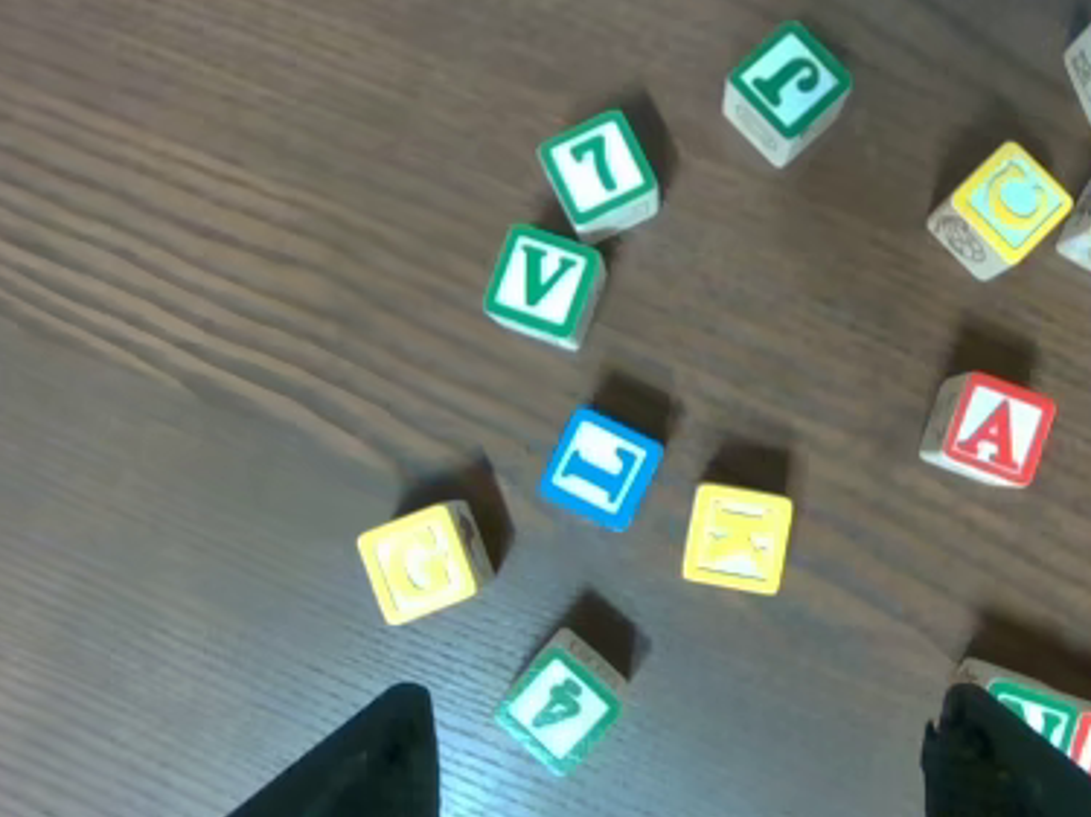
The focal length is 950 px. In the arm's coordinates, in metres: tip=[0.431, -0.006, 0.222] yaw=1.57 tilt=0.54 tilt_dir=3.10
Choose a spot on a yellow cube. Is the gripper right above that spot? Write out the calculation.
Yellow cube: pixel (731, 553)
Going straight down, the gripper lands at: (655, 559)
Gap right in the image ≈ 0.023 m
Gap up in the image ≈ 0.005 m
Image right, in the arm's axes = (cos(yaw), sin(yaw)) = (cos(1.57), sin(1.57)) = (0.001, 1.000)
Image up, in the arm's axes = (-sin(yaw), cos(yaw)) = (-1.000, 0.001)
Move = gap right × image right + gap up × image up = 0.023 × (0.001, 1.000) + 0.005 × (-1.000, 0.001) = (-0.005, 0.023) m
New position = tip + move = (0.431, -0.006) + (-0.005, 0.023) = (0.426, 0.017) m
Length of the move = √((-0.005)² + 0.023²) = 0.024 m
Lined up (within 0.02 m)? 0.024 ≥ 0.02, so no
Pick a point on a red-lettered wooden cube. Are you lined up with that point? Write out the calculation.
Red-lettered wooden cube: pixel (990, 420)
Going straight down, the gripper lands at: (655, 559)
Gap right in the image ≈ 0.104 m
Gap up in the image ≈ 0.046 m
Image right, in the arm's axes = (cos(yaw), sin(yaw)) = (cos(1.57), sin(1.57)) = (0.001, 1.000)
Image up, in the arm's axes = (-sin(yaw), cos(yaw)) = (-1.000, 0.001)
Move = gap right × image right + gap up × image up = 0.104 × (0.001, 1.000) + 0.046 × (-1.000, 0.001) = (-0.046, 0.104) m
New position = tip + move = (0.431, -0.006) + (-0.046, 0.104) = (0.385, 0.098) m
Length of the move = √((-0.046)² + 0.104²) = 0.114 m
Lined up (within 0.02 m)? 0.114 ≥ 0.02, so no
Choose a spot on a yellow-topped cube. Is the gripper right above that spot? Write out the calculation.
Yellow-topped cube: pixel (1002, 213)
Going straight down, the gripper lands at: (655, 559)
Gap right in the image ≈ 0.109 m
Gap up in the image ≈ 0.112 m
Image right, in the arm's axes = (cos(yaw), sin(yaw)) = (cos(1.57), sin(1.57)) = (0.001, 1.000)
Image up, in the arm's axes = (-sin(yaw), cos(yaw)) = (-1.000, 0.001)
Move = gap right × image right + gap up × image up = 0.109 × (0.001, 1.000) + 0.112 × (-1.000, 0.001) = (-0.112, 0.109) m
New position = tip + move = (0.431, -0.006) + (-0.112, 0.109) = (0.319, 0.103) m
Length of the move = √((-0.112)² + 0.109²) = 0.156 m
Lined up (within 0.02 m)? 0.156 ≥ 0.02, so no
